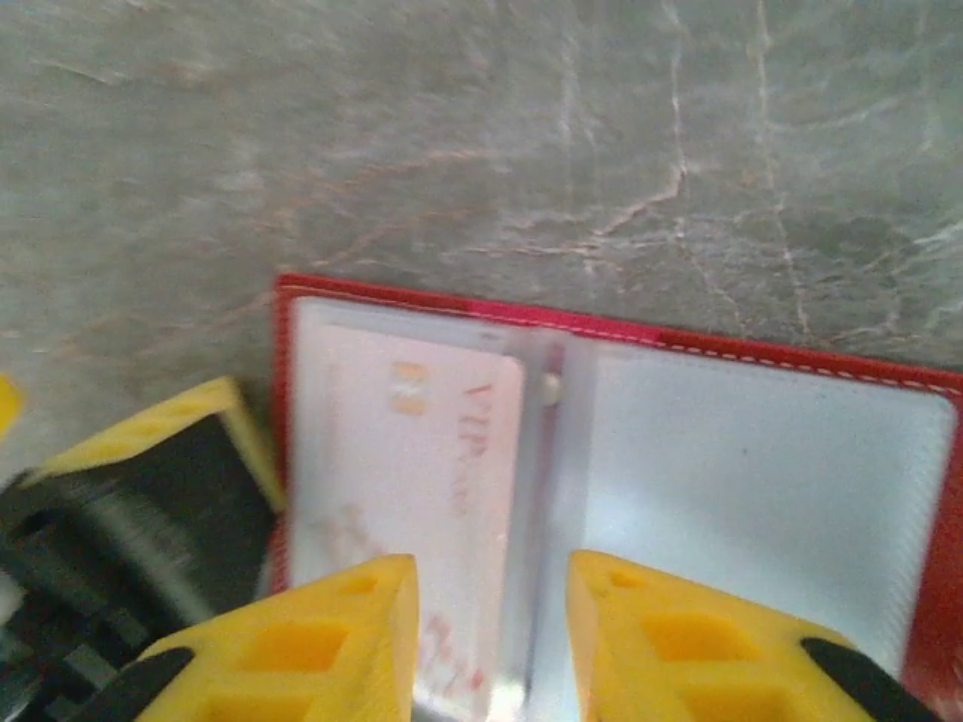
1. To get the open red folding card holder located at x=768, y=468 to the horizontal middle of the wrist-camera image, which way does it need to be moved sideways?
Left
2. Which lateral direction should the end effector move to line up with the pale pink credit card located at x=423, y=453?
Left
